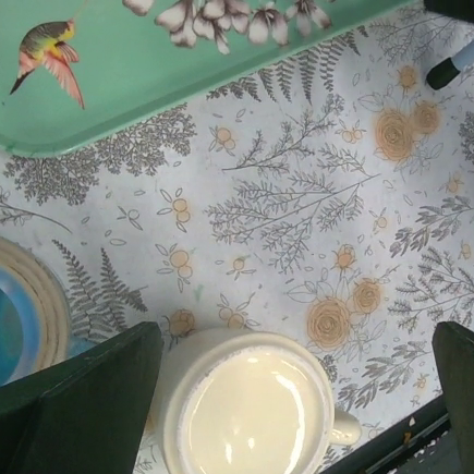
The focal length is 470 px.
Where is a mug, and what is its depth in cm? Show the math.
Pixel: (245, 418)
Edges: (165, 465), (320, 364)
Apparent span = √((320 − 165)² + (465 − 364)²) = 185 px
True span ≈ 9.9 cm
Depth = focal length × true span ÷ apparent span = 470 × 9.9 ÷ 185 = 25.2 cm
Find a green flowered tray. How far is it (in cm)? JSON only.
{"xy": [136, 73], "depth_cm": 30.7}
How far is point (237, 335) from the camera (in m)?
0.278
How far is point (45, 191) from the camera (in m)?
0.286
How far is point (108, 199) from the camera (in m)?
0.302
